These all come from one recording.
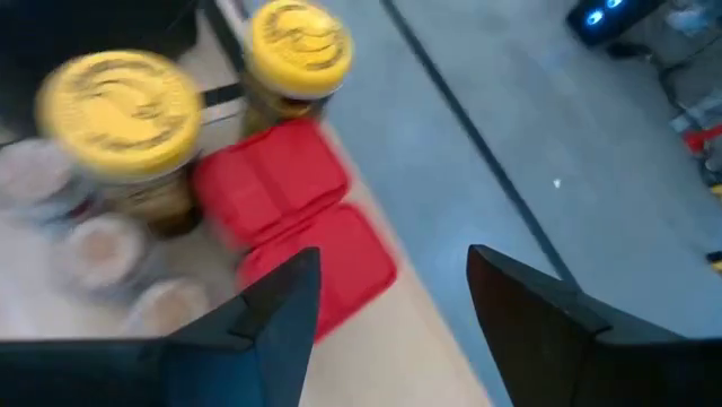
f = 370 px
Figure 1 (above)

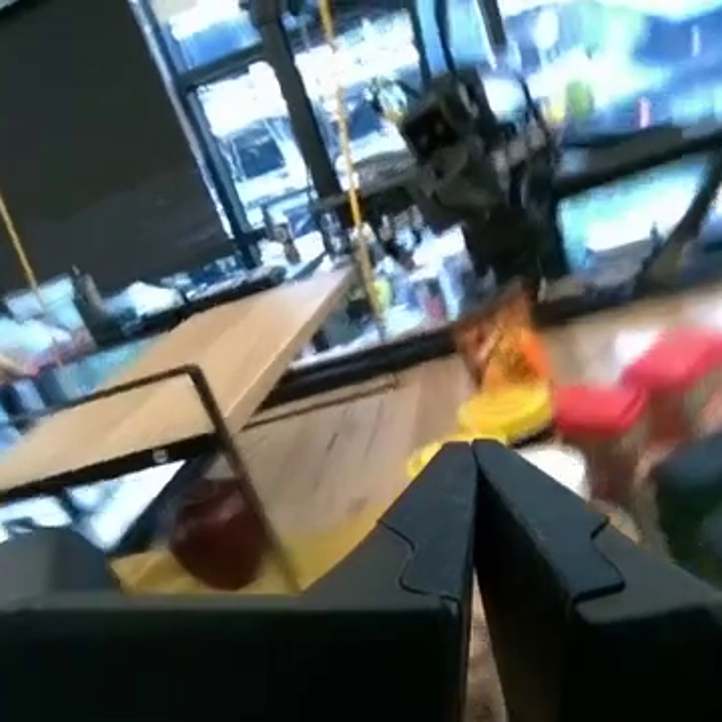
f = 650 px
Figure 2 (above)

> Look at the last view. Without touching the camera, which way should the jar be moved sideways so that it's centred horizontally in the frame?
Left.
